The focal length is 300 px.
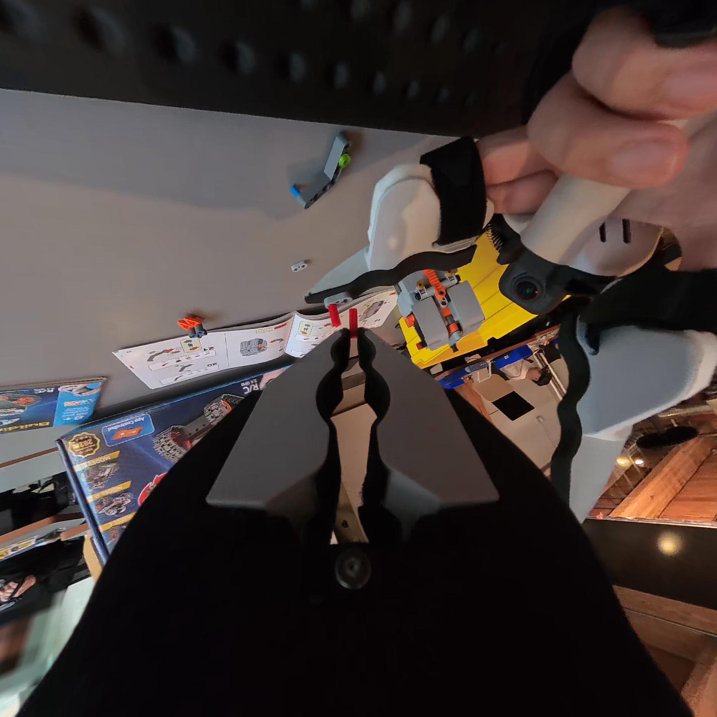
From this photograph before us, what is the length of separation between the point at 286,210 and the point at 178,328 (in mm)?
169

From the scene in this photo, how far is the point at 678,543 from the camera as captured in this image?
2.255 meters

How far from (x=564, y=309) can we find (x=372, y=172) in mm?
3852

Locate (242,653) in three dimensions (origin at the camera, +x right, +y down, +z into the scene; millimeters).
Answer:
(-16, 41, 41)

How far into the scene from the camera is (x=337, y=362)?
110 millimetres

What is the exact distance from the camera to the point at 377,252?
0.483 ft

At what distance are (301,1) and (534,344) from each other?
3631 mm

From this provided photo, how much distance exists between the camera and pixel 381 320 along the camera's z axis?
528 mm

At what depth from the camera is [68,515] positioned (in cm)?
135.7

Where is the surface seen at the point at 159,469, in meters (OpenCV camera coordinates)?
(-0.268, 0.149, 0.405)

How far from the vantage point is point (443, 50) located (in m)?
0.145

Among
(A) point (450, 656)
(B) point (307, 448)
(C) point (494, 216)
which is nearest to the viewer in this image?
(A) point (450, 656)

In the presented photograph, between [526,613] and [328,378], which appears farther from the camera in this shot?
[328,378]

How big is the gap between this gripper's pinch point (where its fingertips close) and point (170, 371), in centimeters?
32.2

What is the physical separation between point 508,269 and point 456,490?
20.1cm

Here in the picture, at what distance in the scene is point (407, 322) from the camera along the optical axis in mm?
335

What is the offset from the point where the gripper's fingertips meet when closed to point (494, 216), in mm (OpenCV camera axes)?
(73, -61, 4)

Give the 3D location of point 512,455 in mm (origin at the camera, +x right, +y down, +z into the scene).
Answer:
(38, 24, 74)

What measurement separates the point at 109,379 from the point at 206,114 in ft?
1.022

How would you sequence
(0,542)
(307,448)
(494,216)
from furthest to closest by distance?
1. (0,542)
2. (494,216)
3. (307,448)

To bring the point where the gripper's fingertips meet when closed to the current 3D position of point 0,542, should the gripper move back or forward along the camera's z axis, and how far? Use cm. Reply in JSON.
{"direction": "forward", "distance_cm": 106.3}

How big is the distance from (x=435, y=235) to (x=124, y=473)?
467 mm

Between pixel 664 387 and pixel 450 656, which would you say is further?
pixel 664 387

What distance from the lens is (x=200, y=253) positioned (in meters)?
0.224

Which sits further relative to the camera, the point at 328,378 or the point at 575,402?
the point at 575,402

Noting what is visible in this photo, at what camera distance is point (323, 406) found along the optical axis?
0.093 meters

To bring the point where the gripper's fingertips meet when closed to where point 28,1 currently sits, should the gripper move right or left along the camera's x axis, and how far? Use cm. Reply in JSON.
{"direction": "left", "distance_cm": 9.3}
